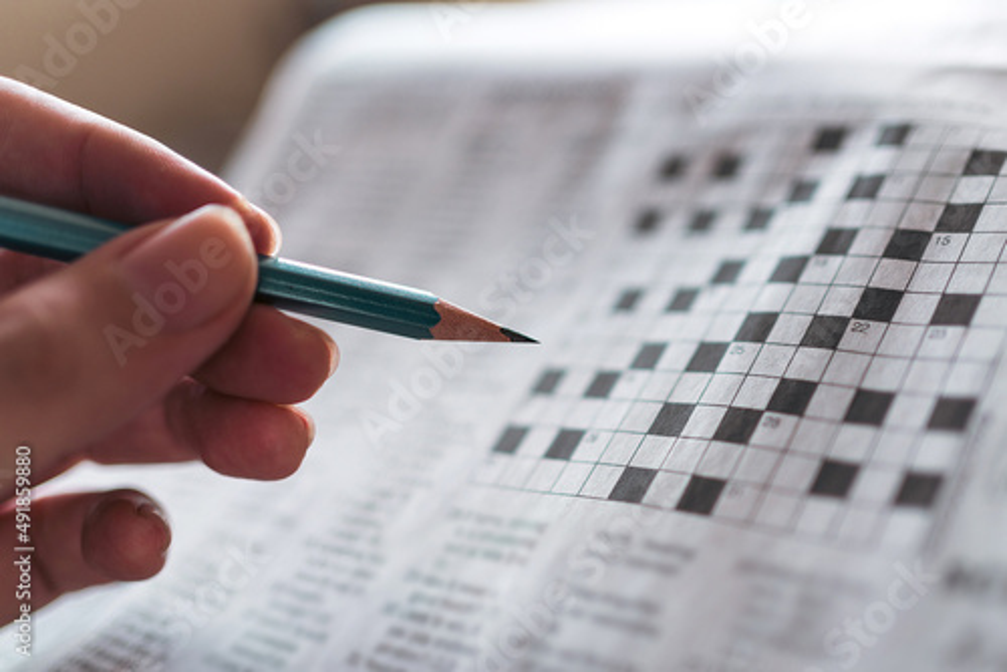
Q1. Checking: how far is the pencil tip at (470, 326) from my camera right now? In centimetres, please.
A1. The range from the camera to the pencil tip at (470, 326) is 28.3 centimetres.

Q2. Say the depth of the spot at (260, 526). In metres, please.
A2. The distance between the lens and the spot at (260, 526) is 0.345 metres.

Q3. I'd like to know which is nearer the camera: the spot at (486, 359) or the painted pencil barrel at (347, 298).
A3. Out of the spot at (486, 359) and the painted pencil barrel at (347, 298), closest to the camera is the painted pencil barrel at (347, 298).

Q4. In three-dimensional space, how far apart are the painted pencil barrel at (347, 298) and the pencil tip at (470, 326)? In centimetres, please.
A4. The distance from the painted pencil barrel at (347, 298) to the pencil tip at (470, 326) is 2.5 centimetres.

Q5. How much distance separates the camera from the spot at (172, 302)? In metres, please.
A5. The spot at (172, 302) lies at roughly 0.258 metres from the camera.

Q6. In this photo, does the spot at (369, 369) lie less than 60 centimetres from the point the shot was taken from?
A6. Yes.

